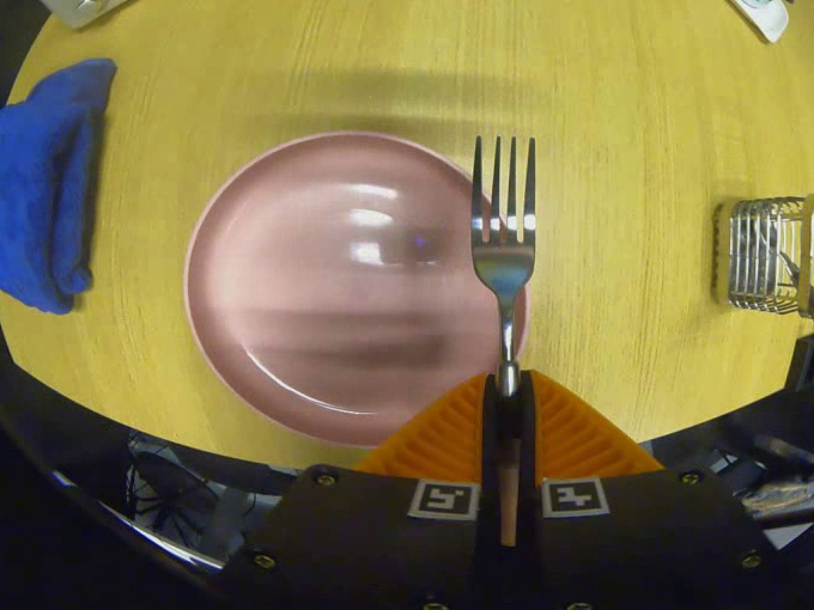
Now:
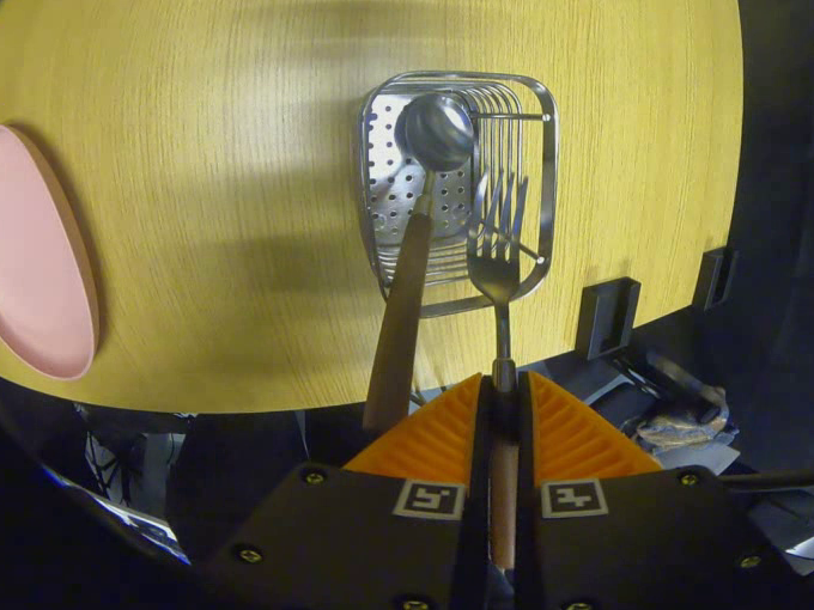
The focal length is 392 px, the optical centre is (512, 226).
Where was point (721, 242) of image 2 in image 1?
out of view
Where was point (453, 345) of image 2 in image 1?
[734, 382]
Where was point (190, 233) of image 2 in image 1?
[609, 287]
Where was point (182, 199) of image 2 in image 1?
[609, 257]
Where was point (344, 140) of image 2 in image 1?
[711, 229]
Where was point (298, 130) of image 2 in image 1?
[689, 218]
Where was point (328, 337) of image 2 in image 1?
[674, 375]
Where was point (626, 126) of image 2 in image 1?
out of view
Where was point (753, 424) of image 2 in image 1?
out of view
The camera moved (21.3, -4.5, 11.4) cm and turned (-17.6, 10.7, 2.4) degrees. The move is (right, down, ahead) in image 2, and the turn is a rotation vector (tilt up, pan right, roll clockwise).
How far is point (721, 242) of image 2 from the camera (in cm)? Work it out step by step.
Match in image 1: out of view, so can't triangulate
Depth ≈ 45.4 cm
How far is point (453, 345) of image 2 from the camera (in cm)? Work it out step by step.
Match in image 1: (734, 382)
Lens distortion: too large to triangulate
Depth ≈ 29.5 cm
